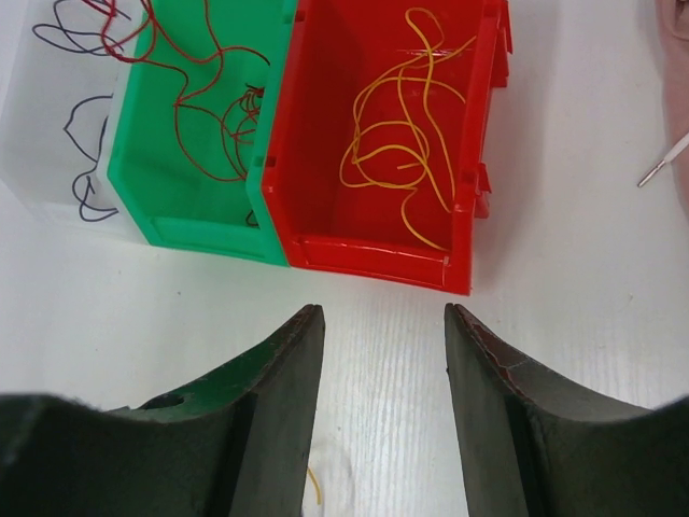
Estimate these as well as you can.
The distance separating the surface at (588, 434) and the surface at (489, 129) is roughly 288 mm.
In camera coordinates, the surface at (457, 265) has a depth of 251 mm.
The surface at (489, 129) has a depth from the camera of 301 mm.
